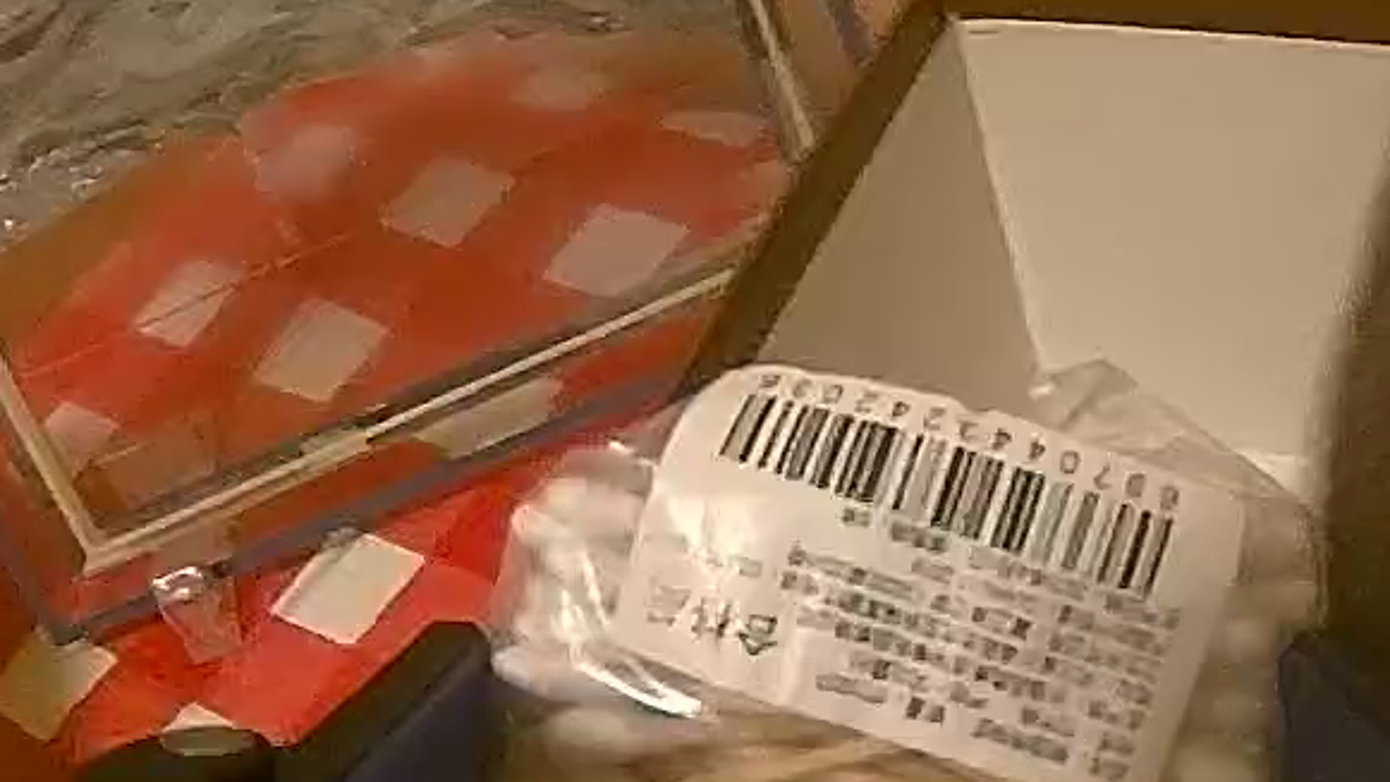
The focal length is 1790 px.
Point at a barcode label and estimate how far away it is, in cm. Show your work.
Location: (962, 584)
Opposite edges: (654, 486), (1203, 659)
Apparent span = √((1203 - 654)² + (659 - 486)²) = 576 px
Actual span ≈ 4.6 cm
Depth = focal length · actual span / apparent span = 1790 · 4.6 / 576 = 14.3 cm
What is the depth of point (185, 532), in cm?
36.0
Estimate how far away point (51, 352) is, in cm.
33.9
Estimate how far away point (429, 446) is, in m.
0.376
